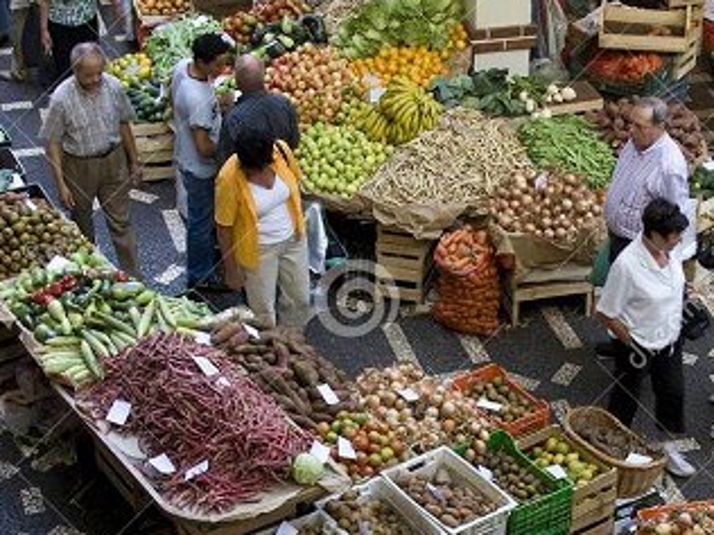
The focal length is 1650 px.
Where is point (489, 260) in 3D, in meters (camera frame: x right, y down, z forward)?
(0.71, -0.03, 8.84)

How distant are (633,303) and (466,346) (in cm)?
153

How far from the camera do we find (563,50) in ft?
34.5

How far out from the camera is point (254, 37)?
10.7m

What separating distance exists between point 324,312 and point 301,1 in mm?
2759

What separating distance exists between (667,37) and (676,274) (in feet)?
10.6

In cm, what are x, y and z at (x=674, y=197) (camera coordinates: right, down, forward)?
(156, -34, 803)

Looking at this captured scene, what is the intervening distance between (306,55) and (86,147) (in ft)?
6.44

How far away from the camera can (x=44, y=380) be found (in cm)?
800

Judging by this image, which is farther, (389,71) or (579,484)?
(389,71)

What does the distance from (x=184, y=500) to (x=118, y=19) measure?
20.8 feet

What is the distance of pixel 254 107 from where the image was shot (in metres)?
8.30

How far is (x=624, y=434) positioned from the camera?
7.74 metres

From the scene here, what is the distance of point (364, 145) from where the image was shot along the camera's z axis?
9.52 m

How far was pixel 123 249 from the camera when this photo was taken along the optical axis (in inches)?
359

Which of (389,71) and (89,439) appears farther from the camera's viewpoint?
(389,71)

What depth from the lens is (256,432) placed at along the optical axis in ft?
22.5

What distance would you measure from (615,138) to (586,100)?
0.44 meters

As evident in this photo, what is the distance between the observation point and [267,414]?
696 cm

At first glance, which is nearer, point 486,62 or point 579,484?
point 579,484

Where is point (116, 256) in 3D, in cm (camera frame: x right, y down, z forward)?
(-134, -7, 947)
